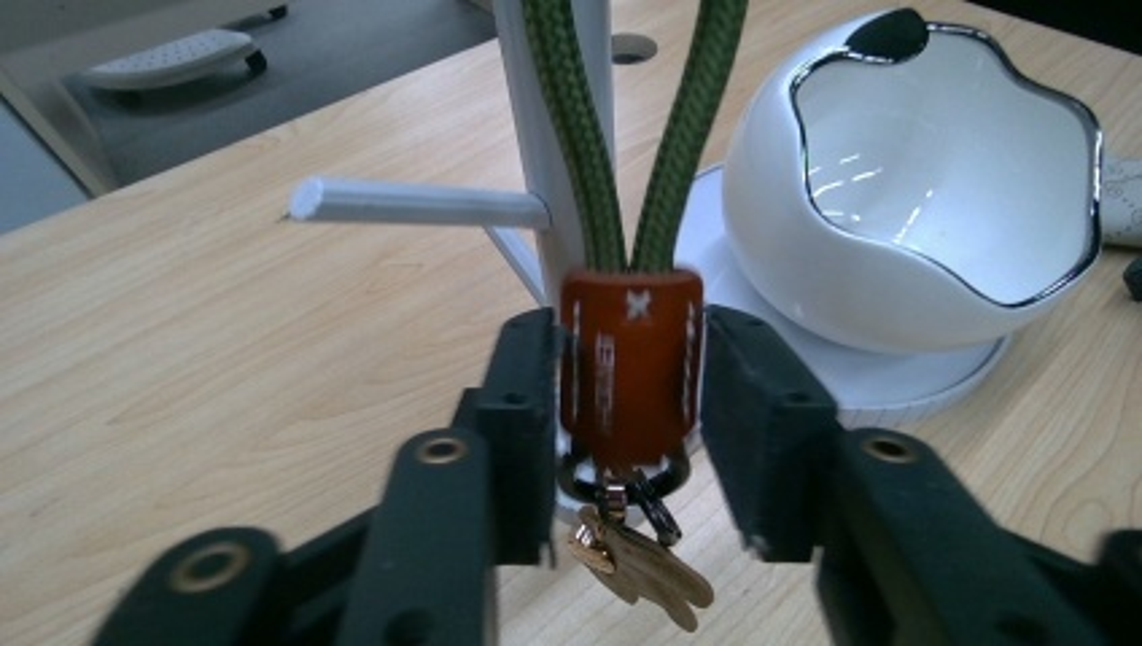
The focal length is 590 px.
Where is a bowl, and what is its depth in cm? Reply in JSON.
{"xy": [909, 187], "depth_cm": 26.5}
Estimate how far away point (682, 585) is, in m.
0.101
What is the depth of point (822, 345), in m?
0.247
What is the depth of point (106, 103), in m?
1.450
